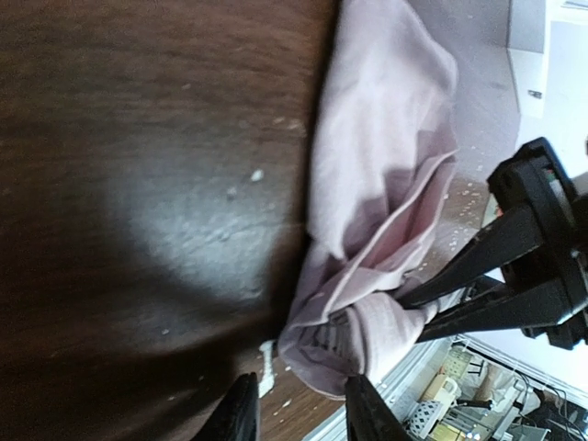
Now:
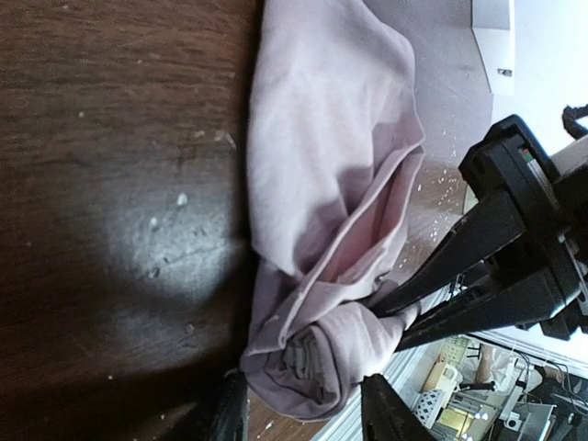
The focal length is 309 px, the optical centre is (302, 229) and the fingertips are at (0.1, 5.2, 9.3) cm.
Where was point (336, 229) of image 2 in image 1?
[378, 222]
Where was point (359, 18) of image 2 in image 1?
[417, 37]
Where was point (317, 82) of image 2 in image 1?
[377, 91]
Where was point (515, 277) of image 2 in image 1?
[529, 285]
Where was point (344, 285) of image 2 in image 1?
[383, 272]
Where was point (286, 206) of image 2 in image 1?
[341, 197]
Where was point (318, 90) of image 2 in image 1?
[377, 98]
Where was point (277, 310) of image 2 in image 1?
[321, 288]
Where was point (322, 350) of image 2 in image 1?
[354, 331]
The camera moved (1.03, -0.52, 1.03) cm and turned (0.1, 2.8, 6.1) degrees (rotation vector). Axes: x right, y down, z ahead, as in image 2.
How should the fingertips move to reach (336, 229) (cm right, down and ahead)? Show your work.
In image 1: (378, 222)
Lens distortion: small
Without the rotation = (378, 222) rotated by (-0.1, -2.8, -6.1) degrees = (361, 215)
Parallax in x = 361 − 336 = 25 px
Pixels from centre = 361 − 302 = 59 px
Depth = (focal length × move right − pixels from centre × move ahead) ÷ parallax = (309 × 1.03 − 59 × 1.03) ÷ 25 = (318.27 − 60.77) ÷ 25 = 257.5 ÷ 25 = 10.3 cm
Right of the camera = (x − centre x) × depth ÷ focal length = (336 − 302) × 10.3 ÷ 309 = 1.1 cm
Down from the camera = (y − centre y) × depth ÷ focal length = (229 − 229) × 10.3 ÷ 309 = 0.0 cm
From the fingertips = (right, down, depth) − fingertips = (1.1, 0.0, 10.3) − (0.1, 5.2, 9.3) = (1.0, -5.2, 1.0) cm
Between the fingers? no
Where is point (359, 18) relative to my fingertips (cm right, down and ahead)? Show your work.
In image 1: (417, 37)
Lens distortion: too large to triangulate
Depth ≈ 8.0 cm
Right of the camera ≈ 1.8 cm
Down from the camera ≈ -6.5 cm
From the fingertips = (right, down, depth) − fingertips = (1.8, -6.5, 8.0) − (0.1, 5.2, 9.3) = (1.7, -11.7, -1.3) cm
Between the fingers? no
